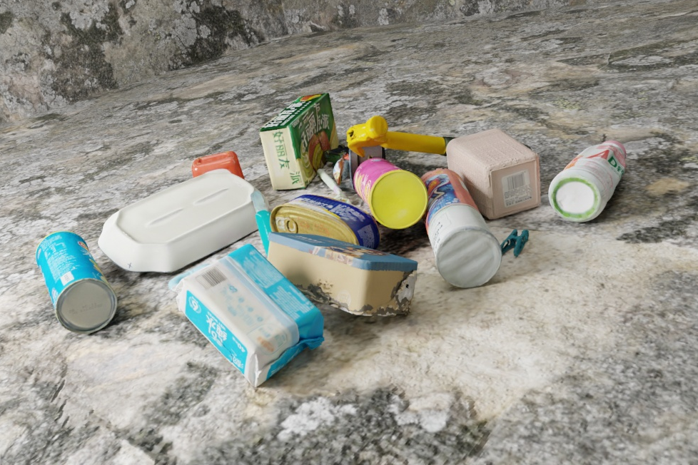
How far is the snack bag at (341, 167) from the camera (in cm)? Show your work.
Opposite edges: (347, 153), (339, 184)
Physical size ≈ 5.4 cm
Size in pixels = √((347 - 339)² + (184 - 153)²) = 32 px
Focal length ≈ 650 px
Depth = focal length × physical size / size in pixels = 650 × 5.4 / 32 = 109.7 cm
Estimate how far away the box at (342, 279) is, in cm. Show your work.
Opposite edges: (266, 257), (413, 295)
Physical size ≈ 16.5 cm
Size in pixels = √((413 - 266)² + (295 - 257)²) = 152 px
Depth = focal length × physical size / size in pixels = 650 × 16.5 / 152 = 70.6 cm
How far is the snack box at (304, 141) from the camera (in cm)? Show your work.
Opposite edges: (290, 103), (307, 185)
Physical size ≈ 15.3 cm
Size in pixels = √((307 - 290)² + (185 - 103)²) = 84 px
Depth = focal length × physical size / size in pixels = 650 × 15.3 / 84 = 118.4 cm
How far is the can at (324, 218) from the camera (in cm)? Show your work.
Opposite edges: (271, 212), (378, 230)
Physical size ≈ 14.0 cm
Size in pixels = √((378 - 271)² + (230 - 212)²) = 109 px
Depth = focal length × physical size / size in pixels = 650 × 14.0 / 109 = 83.5 cm
